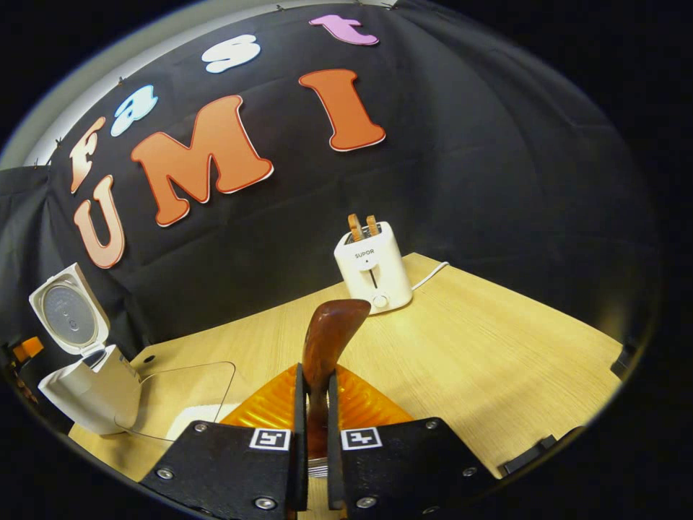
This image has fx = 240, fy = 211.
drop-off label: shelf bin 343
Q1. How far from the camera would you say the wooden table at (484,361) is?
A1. Roughly 11 inches.

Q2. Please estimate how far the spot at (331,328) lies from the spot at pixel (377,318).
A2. Roughly 17 inches.

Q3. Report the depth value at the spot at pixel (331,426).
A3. Estimated at 3 inches.

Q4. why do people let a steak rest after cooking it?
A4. so it keeps more of its juices

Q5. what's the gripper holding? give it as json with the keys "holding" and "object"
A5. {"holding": true, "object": "brown, smooth, curved object that looks like a handle"}

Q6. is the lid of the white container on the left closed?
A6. no, it's open

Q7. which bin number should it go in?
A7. it should go in bin 343.

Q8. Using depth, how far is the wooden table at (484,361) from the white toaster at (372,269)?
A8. That's roughly 12 inches.

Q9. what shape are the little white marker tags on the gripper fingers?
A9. roughly square

